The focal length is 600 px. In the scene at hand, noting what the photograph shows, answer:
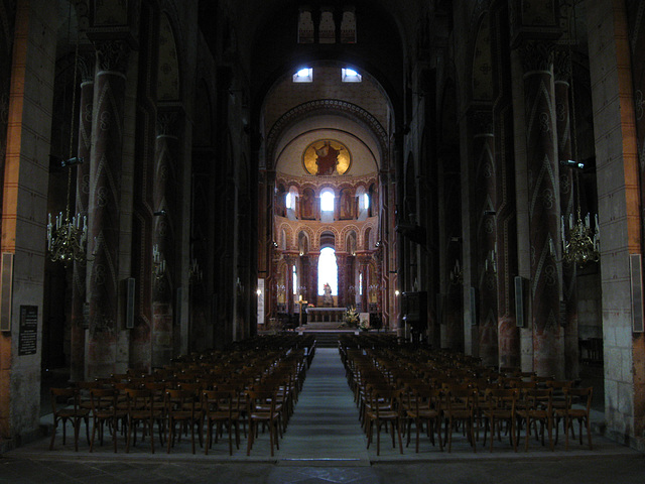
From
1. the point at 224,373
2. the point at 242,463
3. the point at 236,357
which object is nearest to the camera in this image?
the point at 242,463

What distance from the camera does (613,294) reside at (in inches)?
350

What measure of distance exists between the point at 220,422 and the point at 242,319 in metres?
20.7

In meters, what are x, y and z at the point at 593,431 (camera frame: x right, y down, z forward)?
(4.14, 2.89, 9.20)

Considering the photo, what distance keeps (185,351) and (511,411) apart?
38.5 feet

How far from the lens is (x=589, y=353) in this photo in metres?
19.8

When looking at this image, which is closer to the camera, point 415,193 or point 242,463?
point 242,463

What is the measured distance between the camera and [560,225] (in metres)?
13.4

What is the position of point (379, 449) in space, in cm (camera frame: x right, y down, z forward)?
(79, 286, 828)

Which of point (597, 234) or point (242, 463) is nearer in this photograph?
point (242, 463)

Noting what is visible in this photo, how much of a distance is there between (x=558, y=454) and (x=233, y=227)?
20.2 meters

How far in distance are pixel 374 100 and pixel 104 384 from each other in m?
35.4

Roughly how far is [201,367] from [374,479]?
6008 millimetres

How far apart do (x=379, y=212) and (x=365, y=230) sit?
24.6ft

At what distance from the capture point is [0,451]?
26.1ft

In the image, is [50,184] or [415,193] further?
[415,193]

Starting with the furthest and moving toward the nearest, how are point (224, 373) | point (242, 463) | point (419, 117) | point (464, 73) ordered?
point (419, 117), point (464, 73), point (224, 373), point (242, 463)

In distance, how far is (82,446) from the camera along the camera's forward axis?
8.45 metres

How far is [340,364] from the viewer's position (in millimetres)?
24000

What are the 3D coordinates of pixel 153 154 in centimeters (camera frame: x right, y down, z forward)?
(-408, -211, 1450)

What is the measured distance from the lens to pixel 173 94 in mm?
18297

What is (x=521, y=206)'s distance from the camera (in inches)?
514

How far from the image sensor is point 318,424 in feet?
35.2
